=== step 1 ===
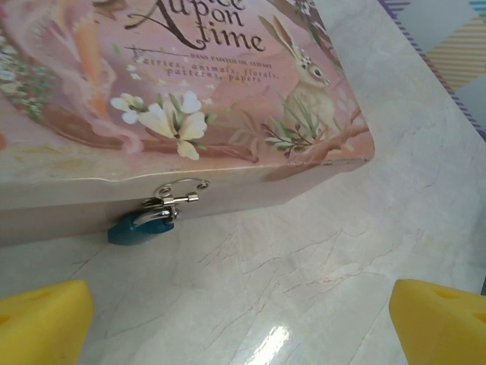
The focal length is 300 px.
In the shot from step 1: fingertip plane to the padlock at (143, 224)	4.5 cm
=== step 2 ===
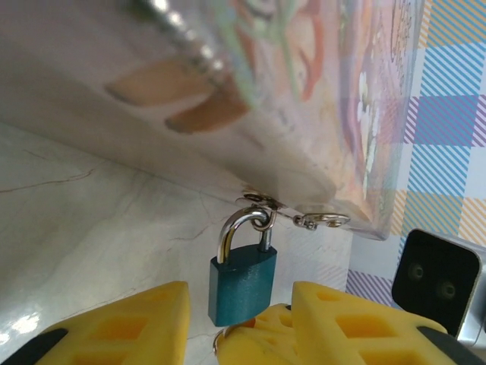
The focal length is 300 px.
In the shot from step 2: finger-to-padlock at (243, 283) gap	0.7 cm
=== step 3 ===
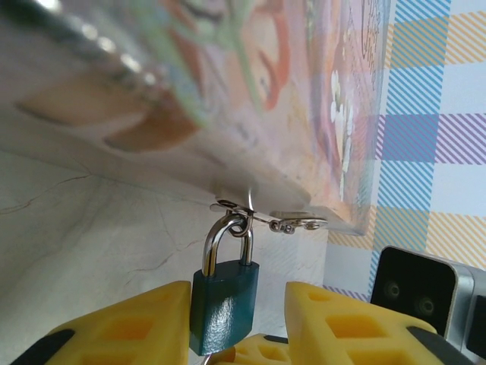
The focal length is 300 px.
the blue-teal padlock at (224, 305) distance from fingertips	0.6 cm
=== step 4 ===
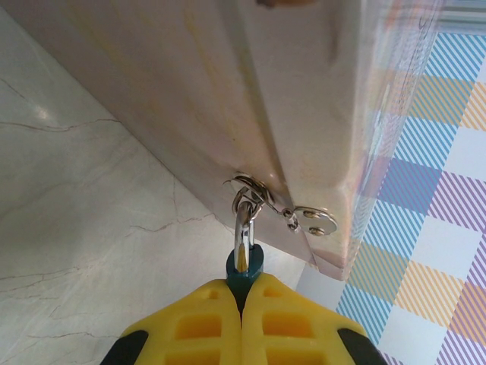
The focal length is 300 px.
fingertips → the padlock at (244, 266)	1.2 cm
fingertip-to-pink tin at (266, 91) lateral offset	0.4 cm right
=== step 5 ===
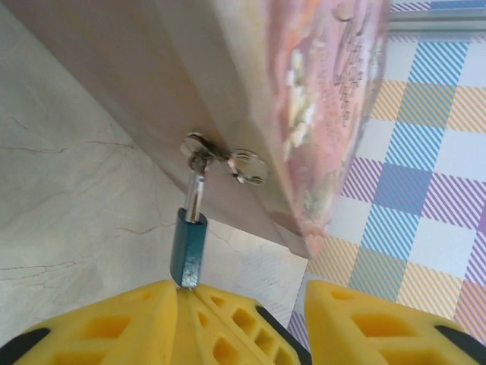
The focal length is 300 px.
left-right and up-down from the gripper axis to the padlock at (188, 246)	1.9 cm left and 0.4 cm up
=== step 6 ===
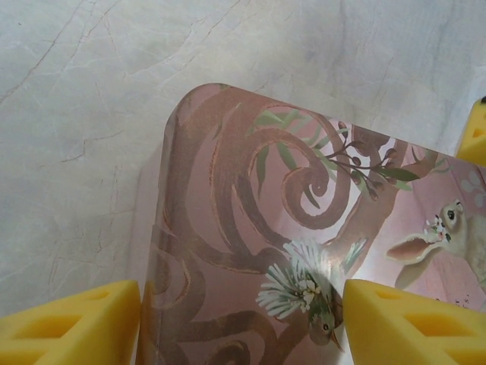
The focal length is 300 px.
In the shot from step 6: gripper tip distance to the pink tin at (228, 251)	2.3 cm
